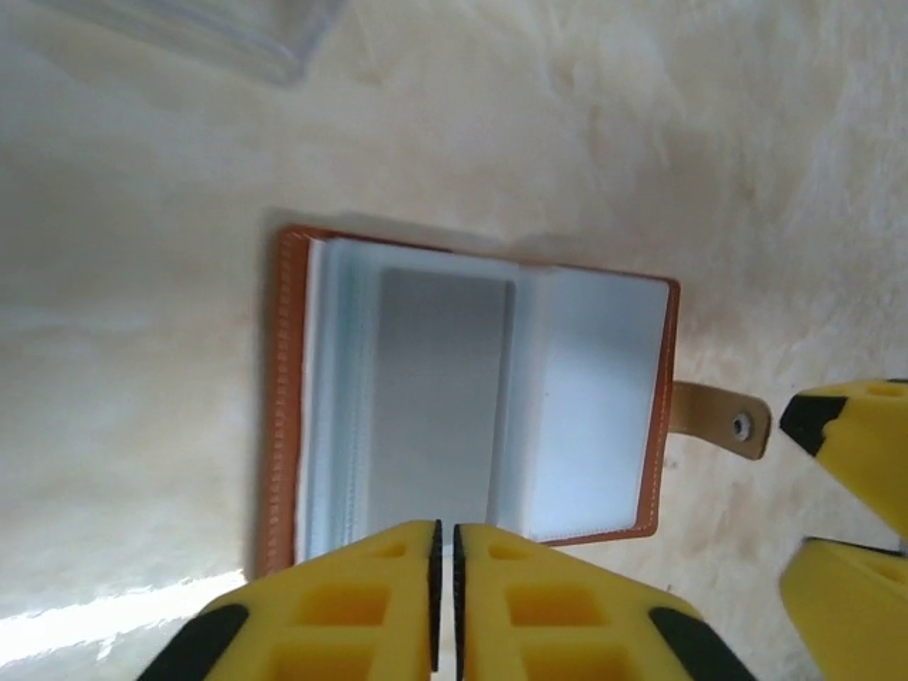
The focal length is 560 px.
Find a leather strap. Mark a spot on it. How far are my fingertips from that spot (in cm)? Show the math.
Where the fingertips would meet: at (449, 548), depth ≈ 9.4 cm
Leather strap: at (732, 422), depth ≈ 19.6 cm
Ahead = object depth - fingertip depth = 19.6 - 9.4 = 10.2 cm
Right of the fingertips ≈ 10.1 cm
Down from the fingertips ≈ -0.7 cm
Distance = √(ahead² + right² + down²) = √(10.2² + 10.1² + (-0.7)²) = 14.4 cm
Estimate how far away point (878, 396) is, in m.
0.18
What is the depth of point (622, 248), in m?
0.24
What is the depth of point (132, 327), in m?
0.13
